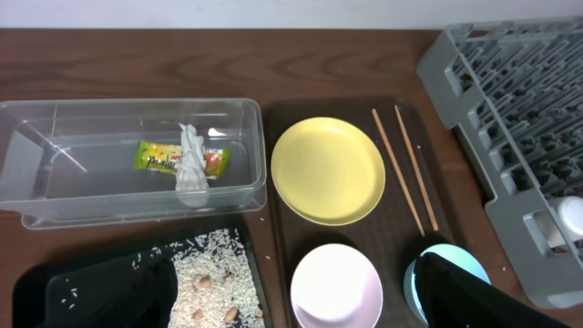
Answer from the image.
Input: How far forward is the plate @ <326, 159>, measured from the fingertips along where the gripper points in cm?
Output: 37.6 centimeters
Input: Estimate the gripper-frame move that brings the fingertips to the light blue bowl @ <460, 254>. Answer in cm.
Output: 24.0 centimeters right, 22.9 centimeters down, 25.2 centimeters forward
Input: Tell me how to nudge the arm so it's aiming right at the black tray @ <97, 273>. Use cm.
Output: 25.1 centimeters left, 21.9 centimeters down
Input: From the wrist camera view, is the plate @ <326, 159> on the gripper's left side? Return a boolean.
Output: false
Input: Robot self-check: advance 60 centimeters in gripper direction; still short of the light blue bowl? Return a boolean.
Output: false
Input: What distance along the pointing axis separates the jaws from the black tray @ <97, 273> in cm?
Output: 20.4 centimeters
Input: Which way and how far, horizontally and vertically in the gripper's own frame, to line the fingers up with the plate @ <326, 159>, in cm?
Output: 5.5 centimeters right, 13.8 centimeters down
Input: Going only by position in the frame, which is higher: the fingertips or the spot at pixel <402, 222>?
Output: the spot at pixel <402, 222>
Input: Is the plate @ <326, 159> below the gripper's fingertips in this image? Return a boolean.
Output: false
